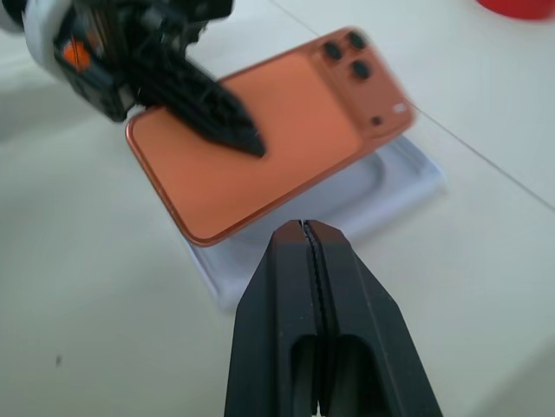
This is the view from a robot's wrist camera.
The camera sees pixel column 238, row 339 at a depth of 6.3 cm.
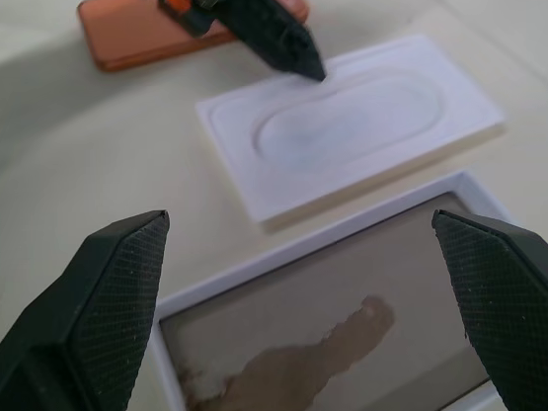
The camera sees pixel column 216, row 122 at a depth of 25.2 cm.
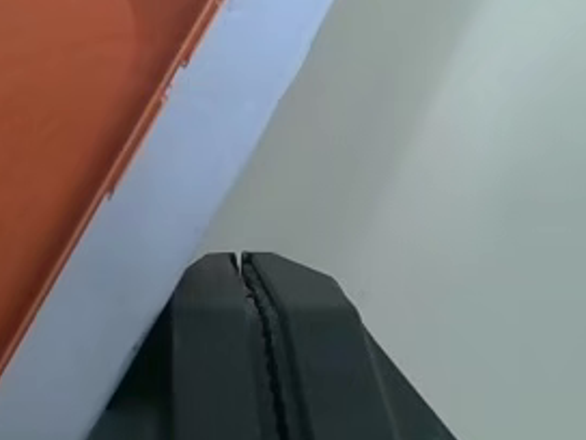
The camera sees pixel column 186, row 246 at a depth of 7.6 cm.
